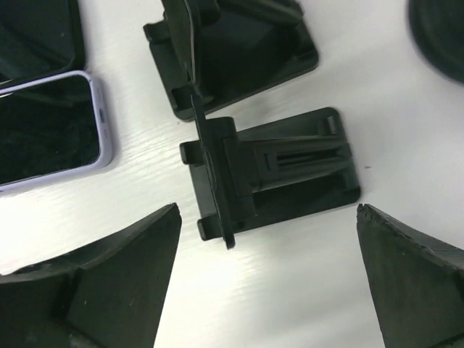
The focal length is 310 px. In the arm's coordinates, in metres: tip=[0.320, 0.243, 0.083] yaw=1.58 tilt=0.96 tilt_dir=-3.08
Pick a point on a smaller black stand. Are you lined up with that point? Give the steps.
Smaller black stand: at (273, 170)
Going straight down, the gripper lands at: (275, 205)
Error right in the image ≈ 0.003 m
Error up in the image ≈ 0.020 m
Image right, in the arm's axes = (cos(yaw), sin(yaw)) = (cos(1.58), sin(1.58)) = (-0.009, 1.000)
Image up, in the arm's axes = (-sin(yaw), cos(yaw)) = (-1.000, -0.009)
Move = error right * image right + error up * image up = 0.003 * (-0.009, 1.000) + 0.020 * (-1.000, -0.009) = (-0.020, 0.003) m
Goal = tip + move = (0.320, 0.243) + (-0.020, 0.003) = (0.300, 0.246) m
Length of the move = sqrt((-0.020)^2 + 0.003^2) = 0.02022 m
Lined up (within 0.02 m)? 0.02022 >= 0.02, so no
